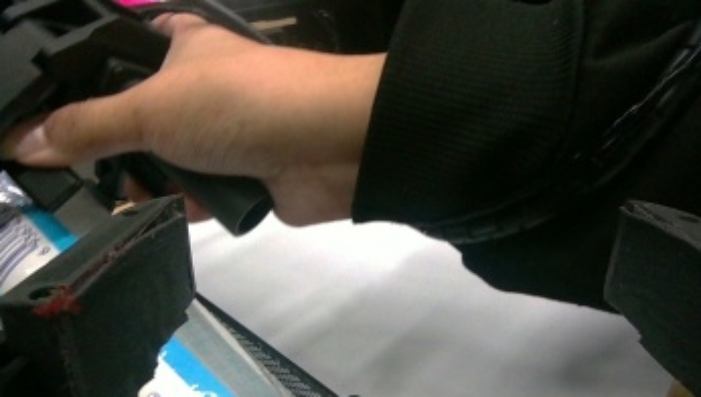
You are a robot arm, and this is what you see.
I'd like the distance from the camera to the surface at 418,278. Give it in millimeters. I'd estimate 316 mm.
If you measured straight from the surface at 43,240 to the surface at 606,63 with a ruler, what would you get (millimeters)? Straight line: 208 mm.
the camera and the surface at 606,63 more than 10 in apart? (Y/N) N
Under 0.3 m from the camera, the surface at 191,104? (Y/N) Y
